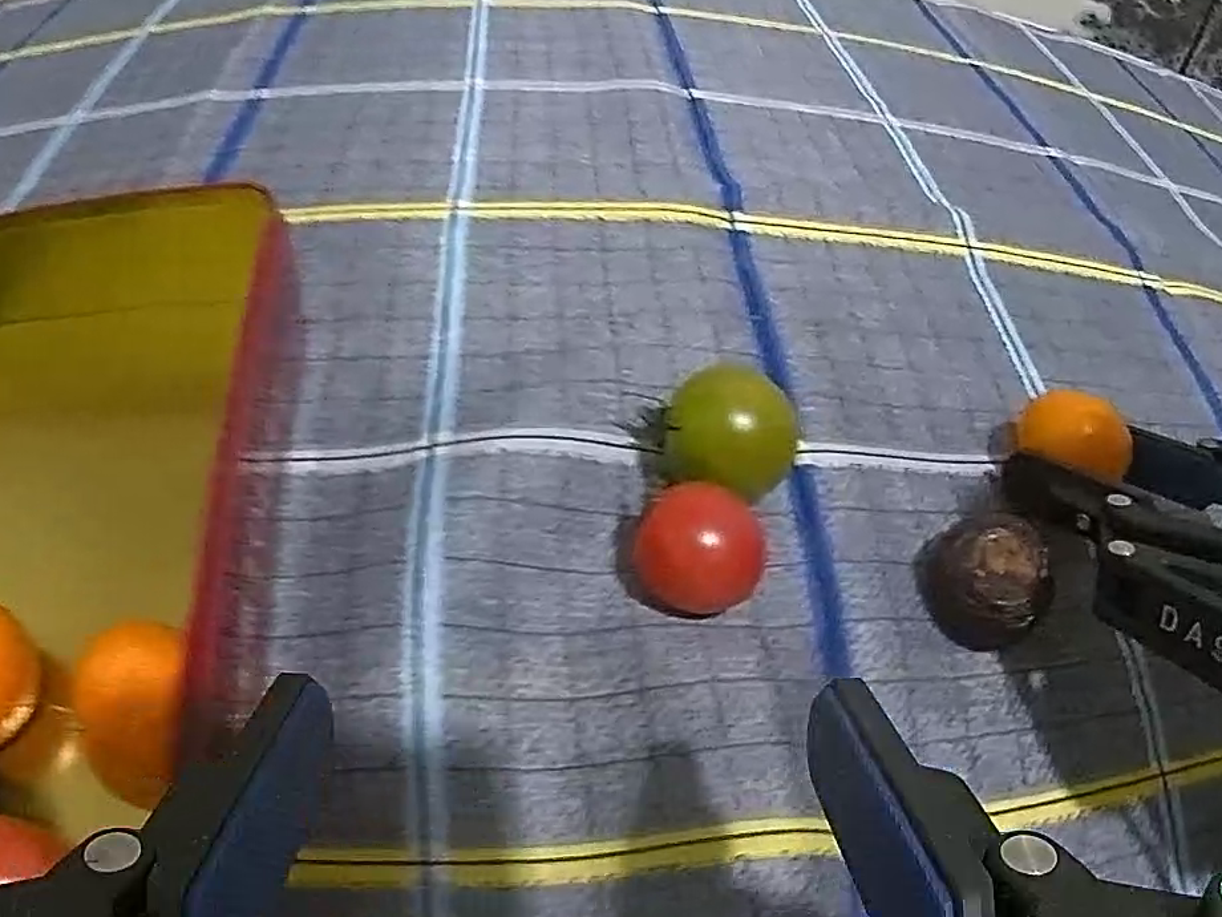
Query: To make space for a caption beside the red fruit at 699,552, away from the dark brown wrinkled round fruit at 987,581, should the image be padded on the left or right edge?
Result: Left.
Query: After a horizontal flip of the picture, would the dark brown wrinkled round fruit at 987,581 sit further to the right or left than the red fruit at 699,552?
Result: Left.
